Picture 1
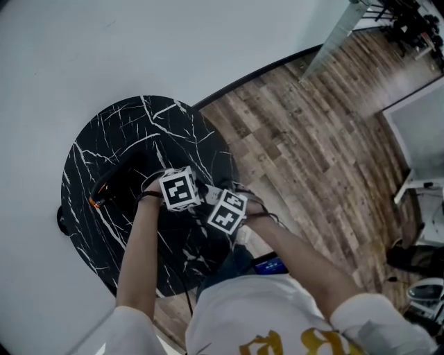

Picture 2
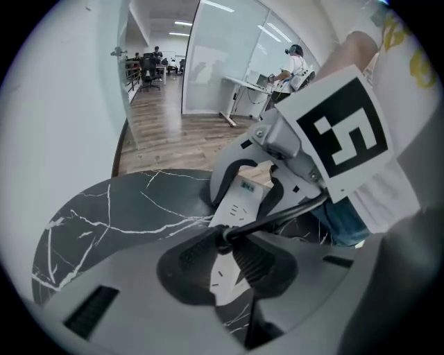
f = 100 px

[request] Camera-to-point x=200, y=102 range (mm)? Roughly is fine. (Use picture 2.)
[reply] Roughly 1700 mm.
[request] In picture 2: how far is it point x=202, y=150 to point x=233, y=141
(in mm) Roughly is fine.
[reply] Roughly 1263 mm.
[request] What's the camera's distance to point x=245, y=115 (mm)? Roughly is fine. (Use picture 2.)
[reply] Roughly 2250 mm.
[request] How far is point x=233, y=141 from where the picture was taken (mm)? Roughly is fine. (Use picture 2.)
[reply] Roughly 103 mm.
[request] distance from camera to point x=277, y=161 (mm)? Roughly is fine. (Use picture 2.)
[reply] Roughly 93 mm.
